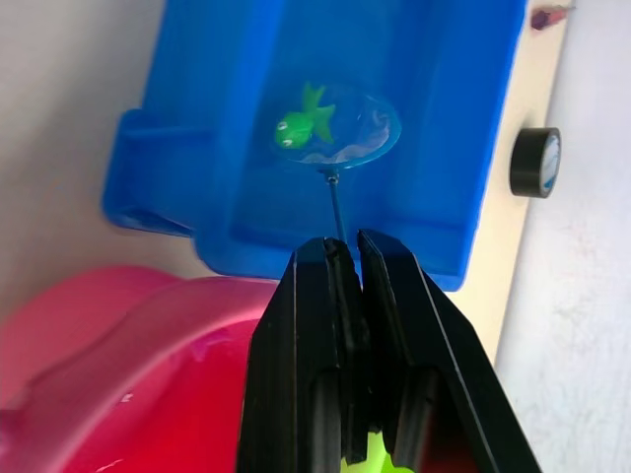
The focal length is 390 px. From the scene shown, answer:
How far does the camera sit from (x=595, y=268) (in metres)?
0.540

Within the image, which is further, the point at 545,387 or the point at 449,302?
the point at 545,387

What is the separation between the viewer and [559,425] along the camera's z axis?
22.03 inches

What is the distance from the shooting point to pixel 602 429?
529 mm

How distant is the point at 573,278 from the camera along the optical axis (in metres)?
0.557

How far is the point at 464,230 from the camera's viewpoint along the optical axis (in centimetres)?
21.9

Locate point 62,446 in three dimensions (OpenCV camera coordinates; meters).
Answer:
(-0.046, 0.039, 0.070)

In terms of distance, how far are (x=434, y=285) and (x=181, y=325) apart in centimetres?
5.6

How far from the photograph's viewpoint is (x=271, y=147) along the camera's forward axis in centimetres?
20.0

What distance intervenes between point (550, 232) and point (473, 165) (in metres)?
0.442

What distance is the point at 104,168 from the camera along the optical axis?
147mm

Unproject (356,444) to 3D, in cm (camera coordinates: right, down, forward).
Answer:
(0.7, 3.4, 6.3)

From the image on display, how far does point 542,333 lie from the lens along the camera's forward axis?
0.579 meters

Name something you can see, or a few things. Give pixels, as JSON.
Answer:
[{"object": "net", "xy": [337, 127]}]

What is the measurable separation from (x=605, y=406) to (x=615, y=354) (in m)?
0.075

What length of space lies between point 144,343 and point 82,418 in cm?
1.8

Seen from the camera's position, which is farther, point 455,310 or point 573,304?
point 573,304

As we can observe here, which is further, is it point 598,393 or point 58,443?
point 598,393
